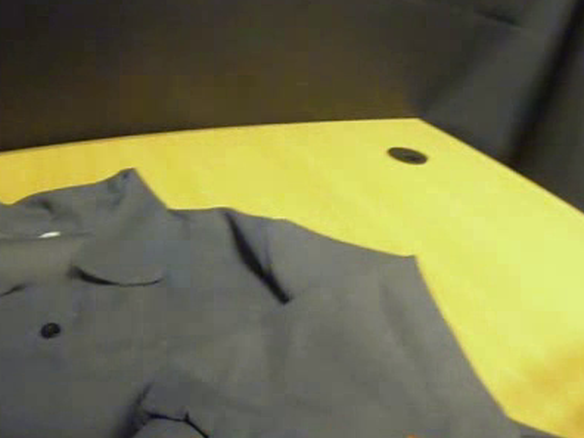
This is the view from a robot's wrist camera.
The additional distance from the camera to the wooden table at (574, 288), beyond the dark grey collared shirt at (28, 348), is 120 mm.
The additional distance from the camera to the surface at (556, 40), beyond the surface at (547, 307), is 299 mm.
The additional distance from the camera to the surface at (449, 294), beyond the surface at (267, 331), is 68 mm.
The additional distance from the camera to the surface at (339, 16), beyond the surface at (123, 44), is 65 mm.
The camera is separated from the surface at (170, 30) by 435 mm.
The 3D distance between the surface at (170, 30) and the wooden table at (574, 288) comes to 472 mm.
